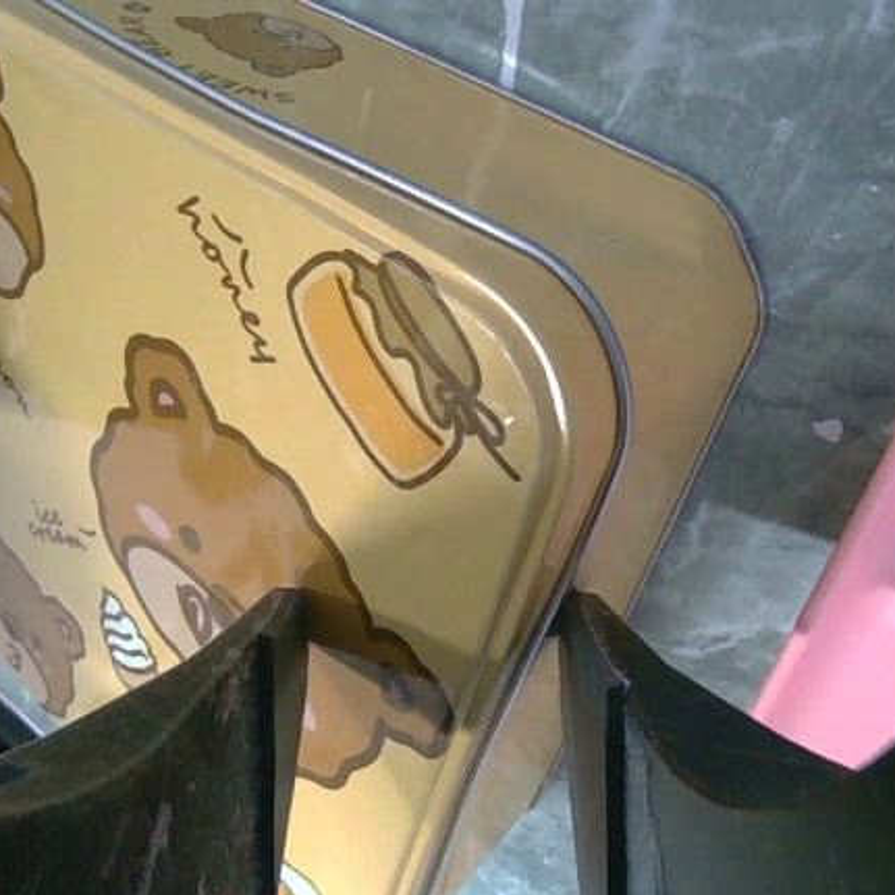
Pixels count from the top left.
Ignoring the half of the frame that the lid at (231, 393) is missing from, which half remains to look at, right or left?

left

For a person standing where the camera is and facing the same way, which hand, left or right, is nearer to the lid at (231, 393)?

left

